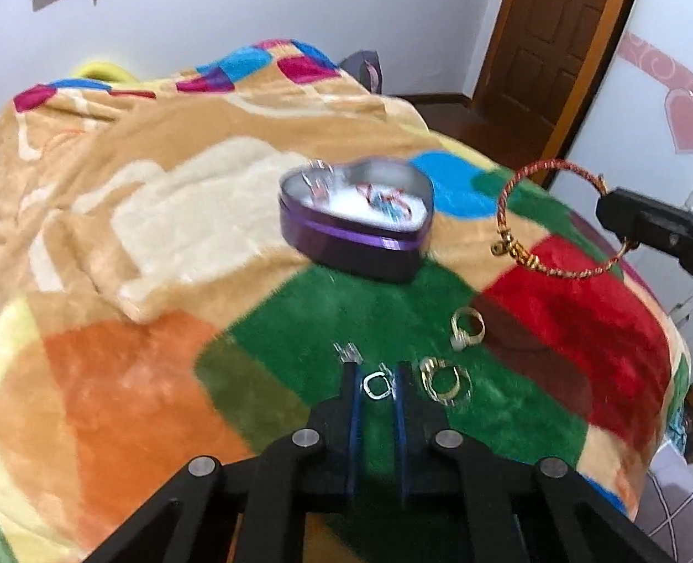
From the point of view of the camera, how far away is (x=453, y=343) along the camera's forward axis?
0.542 ft

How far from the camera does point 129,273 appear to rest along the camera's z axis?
188 mm

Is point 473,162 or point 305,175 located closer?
point 305,175

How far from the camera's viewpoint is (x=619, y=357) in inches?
6.41

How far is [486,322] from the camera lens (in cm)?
17.6

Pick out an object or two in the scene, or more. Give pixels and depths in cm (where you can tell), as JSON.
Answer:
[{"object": "wooden door", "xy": [550, 25], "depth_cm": 115.4}, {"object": "small silver ring", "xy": [377, 385]}, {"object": "small silver charm", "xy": [348, 354]}, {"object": "blanket", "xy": [101, 219], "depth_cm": 21.3}, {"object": "pale stone", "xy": [466, 330], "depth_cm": 17.2}]

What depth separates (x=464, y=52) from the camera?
1653 millimetres

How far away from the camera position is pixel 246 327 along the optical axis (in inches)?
6.60

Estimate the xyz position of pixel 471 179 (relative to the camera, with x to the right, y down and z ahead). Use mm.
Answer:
(111, -93, 283)

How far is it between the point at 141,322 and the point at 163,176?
14.9 centimetres

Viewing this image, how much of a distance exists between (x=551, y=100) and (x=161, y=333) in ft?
6.45

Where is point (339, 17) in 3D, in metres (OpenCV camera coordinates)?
(-0.064, -1.184, 1.193)

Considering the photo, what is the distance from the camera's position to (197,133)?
276mm

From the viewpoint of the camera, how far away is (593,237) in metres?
0.26

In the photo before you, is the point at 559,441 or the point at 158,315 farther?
the point at 158,315

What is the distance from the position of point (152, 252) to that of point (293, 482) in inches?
7.56

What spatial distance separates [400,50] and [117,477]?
193.0 cm
